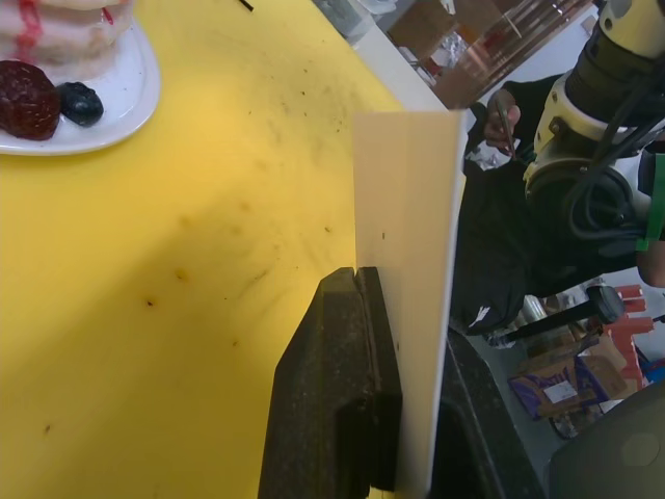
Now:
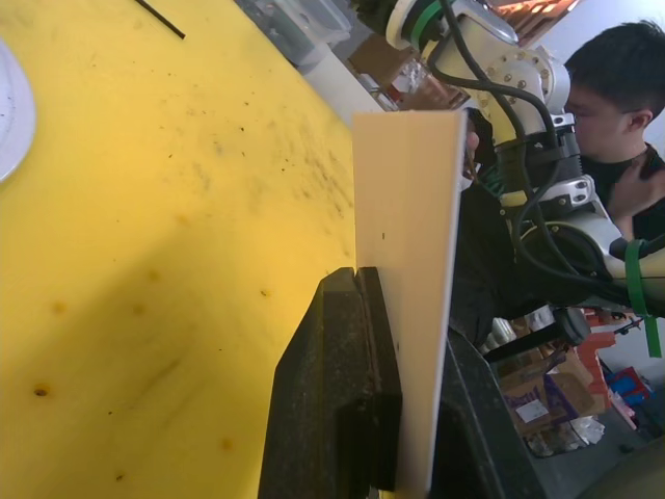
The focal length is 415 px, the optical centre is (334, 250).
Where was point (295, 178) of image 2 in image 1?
[348, 138]
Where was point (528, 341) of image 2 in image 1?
[559, 319]
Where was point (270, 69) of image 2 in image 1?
[324, 40]
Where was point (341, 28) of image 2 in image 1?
[387, 0]
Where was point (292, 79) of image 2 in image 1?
[342, 49]
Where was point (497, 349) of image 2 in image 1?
[526, 327]
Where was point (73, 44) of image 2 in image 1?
[171, 16]
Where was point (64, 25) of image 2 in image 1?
[163, 0]
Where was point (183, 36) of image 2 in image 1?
[251, 9]
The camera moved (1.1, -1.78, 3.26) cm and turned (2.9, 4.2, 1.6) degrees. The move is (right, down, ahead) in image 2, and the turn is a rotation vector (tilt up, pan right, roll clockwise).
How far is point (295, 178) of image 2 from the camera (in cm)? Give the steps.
In image 1: (348, 138)
Lens distortion: small
With the camera's turn undone = (348, 138) rotated by (-2.9, -4.2, -1.6) degrees = (315, 160)
Parallax in x = 315 − 295 = 20 px
Pixels from centre = 315 − 334 = -19 px
Depth = (focal length × move right − pixels from centre × move ahead) ÷ parallax = (415 × 1.1 − (-19) × 3.26) ÷ 20 = (456.5 − (-61.94)) ÷ 20 = 518.44 ÷ 20 = 25.9 cm
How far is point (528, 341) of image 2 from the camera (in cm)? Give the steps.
In image 1: (559, 319)
Lens distortion: small
With the camera's turn undone = (559, 319) rotated by (-2.9, -4.2, -1.6) degrees = (525, 332)
Parallax in y = 332 − 341 = -9 px, too small to triangulate
Depth by eye ≈ 93.5 cm
